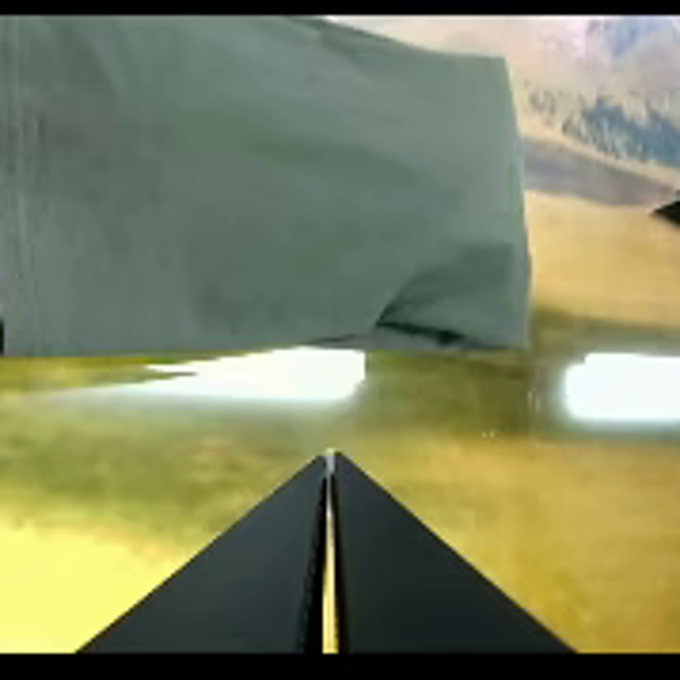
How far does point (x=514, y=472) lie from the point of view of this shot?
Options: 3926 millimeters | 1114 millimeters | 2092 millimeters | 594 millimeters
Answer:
594 millimeters
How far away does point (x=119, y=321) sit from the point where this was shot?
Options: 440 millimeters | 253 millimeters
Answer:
440 millimeters
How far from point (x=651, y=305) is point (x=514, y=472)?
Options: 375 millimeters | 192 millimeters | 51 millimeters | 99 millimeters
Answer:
192 millimeters
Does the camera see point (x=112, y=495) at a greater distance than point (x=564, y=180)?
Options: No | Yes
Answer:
No
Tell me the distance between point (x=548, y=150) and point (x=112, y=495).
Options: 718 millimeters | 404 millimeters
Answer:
404 millimeters
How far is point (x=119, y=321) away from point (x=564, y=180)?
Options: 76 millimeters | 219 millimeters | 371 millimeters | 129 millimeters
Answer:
371 millimeters
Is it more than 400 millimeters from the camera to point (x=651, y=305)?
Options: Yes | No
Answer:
Yes
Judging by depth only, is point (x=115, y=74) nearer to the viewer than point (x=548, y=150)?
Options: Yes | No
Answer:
Yes
